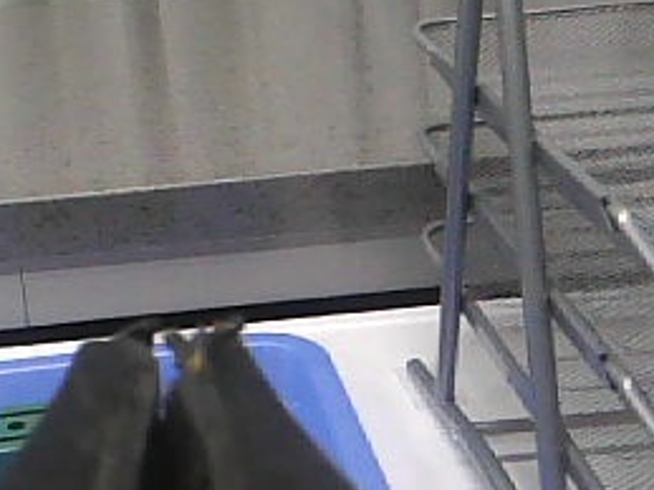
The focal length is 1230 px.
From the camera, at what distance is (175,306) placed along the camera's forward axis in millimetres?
776

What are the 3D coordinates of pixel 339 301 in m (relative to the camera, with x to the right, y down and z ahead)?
(0.007, 0.035, 0.792)

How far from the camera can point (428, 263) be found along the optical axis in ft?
2.585

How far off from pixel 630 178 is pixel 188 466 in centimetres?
48.1

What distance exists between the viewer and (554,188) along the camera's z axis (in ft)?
1.632

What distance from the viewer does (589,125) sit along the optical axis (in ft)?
2.017

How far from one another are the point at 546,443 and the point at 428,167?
0.281 metres

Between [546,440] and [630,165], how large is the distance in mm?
138

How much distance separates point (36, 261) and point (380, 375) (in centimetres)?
21.6

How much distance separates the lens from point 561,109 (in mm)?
634

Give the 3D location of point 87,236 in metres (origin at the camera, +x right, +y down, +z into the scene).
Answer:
(-0.144, -0.004, 0.741)

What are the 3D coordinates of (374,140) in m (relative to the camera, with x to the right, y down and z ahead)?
(0.030, -0.067, 0.796)

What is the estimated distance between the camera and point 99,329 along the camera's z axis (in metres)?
0.771

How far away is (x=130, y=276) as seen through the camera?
76.0 cm

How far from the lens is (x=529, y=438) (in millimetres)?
631

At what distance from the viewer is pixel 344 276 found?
783 mm
